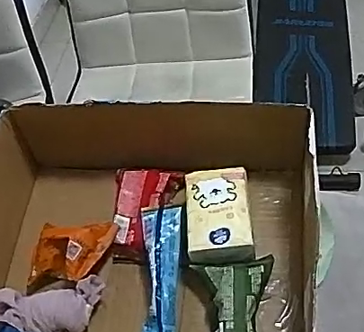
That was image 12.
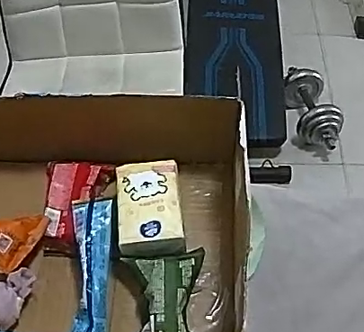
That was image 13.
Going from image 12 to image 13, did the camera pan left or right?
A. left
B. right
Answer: B. right
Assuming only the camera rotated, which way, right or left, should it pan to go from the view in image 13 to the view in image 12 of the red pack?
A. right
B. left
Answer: B. left
